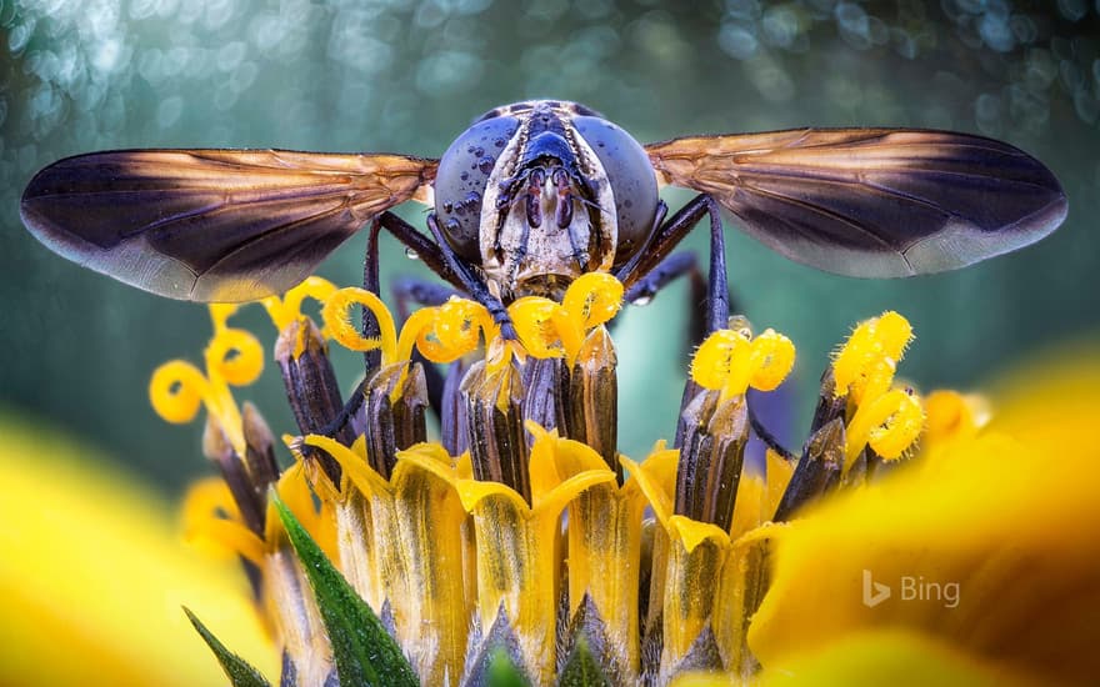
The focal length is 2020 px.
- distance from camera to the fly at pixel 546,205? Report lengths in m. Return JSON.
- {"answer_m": 0.035}
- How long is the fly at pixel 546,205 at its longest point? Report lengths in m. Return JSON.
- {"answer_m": 0.019}
